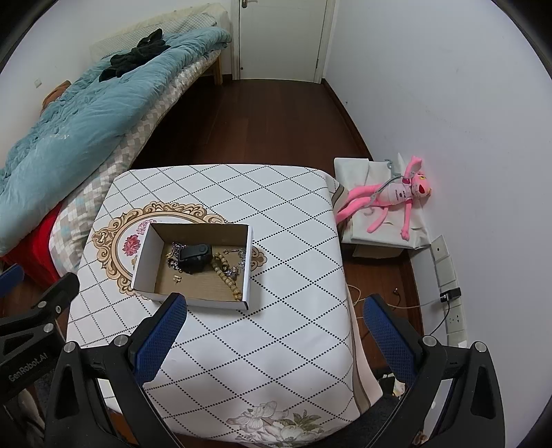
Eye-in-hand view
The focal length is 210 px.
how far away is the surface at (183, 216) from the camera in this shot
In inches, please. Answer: 16.2
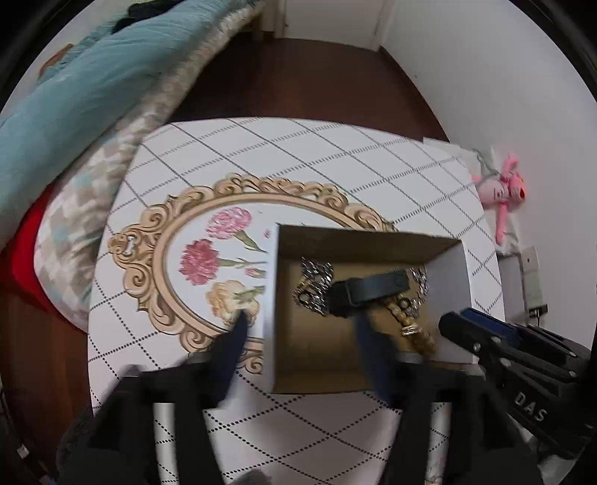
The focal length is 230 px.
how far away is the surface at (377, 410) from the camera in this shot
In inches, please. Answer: 7.4
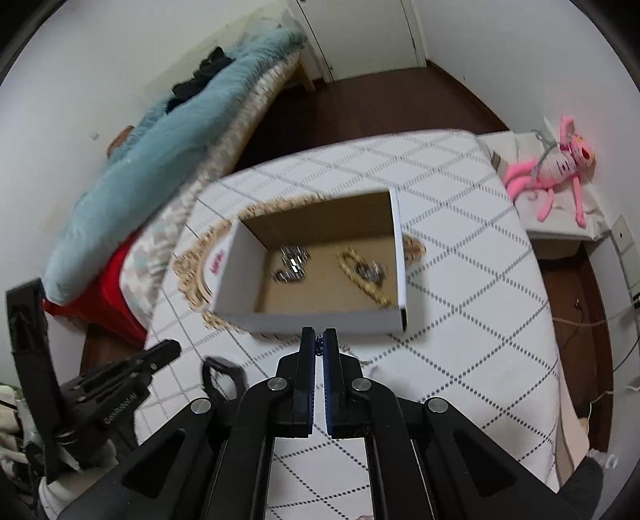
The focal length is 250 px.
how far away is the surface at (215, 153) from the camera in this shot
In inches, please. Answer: 23.8
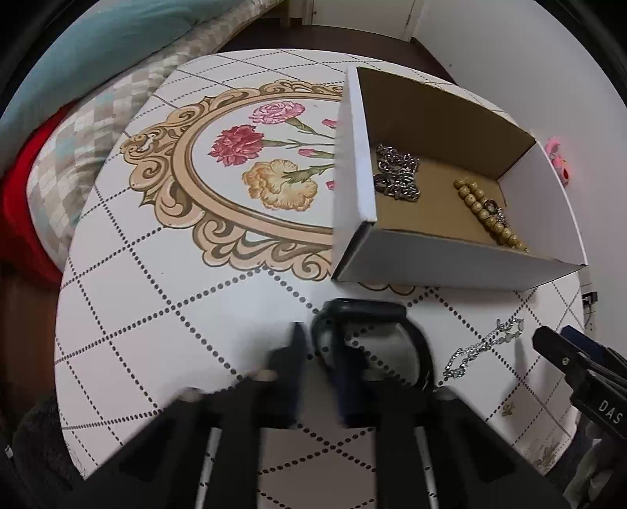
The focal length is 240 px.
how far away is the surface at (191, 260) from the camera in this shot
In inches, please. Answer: 5.4
